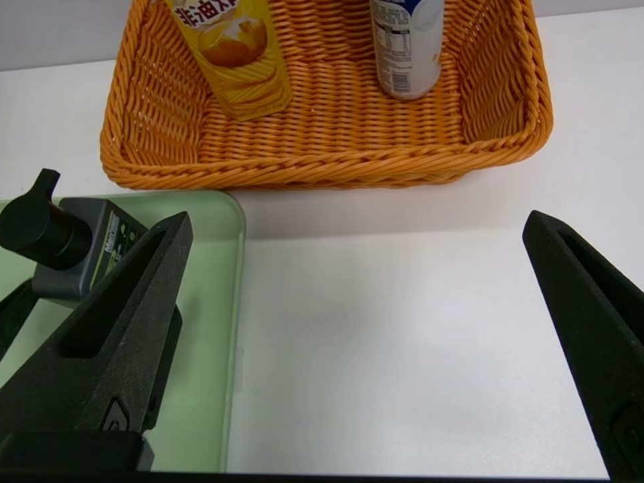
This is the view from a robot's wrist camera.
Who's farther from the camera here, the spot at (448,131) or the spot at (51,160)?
That's the spot at (51,160).
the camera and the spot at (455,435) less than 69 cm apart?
yes
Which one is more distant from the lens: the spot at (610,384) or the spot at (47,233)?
The spot at (47,233) is further.
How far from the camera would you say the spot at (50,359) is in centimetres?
Estimated at 7.0 cm.
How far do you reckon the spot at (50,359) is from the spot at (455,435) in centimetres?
It comes to 27.3 cm.
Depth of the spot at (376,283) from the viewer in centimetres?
Looks like 32.9 cm.
